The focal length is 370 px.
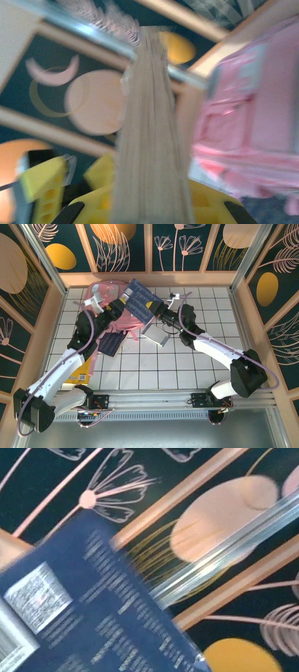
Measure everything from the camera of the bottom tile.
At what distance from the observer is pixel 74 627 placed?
17.5 centimetres

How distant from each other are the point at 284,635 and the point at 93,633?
27.40 inches

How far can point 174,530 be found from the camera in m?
0.788

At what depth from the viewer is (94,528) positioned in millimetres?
197

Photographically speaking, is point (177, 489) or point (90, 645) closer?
point (90, 645)

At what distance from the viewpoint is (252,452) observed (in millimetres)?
712

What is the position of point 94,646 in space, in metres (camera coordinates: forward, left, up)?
(0.179, 0.027, -0.043)

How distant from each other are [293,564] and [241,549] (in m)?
0.116

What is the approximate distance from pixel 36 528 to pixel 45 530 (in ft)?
0.058

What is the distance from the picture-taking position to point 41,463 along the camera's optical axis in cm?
52.9

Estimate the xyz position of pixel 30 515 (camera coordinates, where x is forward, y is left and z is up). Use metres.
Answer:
(0.591, 0.198, 0.074)

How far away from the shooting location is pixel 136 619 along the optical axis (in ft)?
0.659

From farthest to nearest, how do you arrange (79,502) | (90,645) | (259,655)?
(259,655) > (79,502) > (90,645)

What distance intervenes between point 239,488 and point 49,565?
66.1 cm

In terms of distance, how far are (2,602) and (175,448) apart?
523 mm

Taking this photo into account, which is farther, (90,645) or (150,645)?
(150,645)

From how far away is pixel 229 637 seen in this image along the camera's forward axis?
0.848 metres

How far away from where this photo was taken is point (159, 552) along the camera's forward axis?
0.826 metres

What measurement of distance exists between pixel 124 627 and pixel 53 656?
4.4cm

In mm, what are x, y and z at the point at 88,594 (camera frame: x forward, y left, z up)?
(185, 32, -18)

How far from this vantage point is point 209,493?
0.749 m

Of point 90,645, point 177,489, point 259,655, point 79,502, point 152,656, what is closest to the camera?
point 90,645

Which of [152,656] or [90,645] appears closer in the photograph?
[90,645]
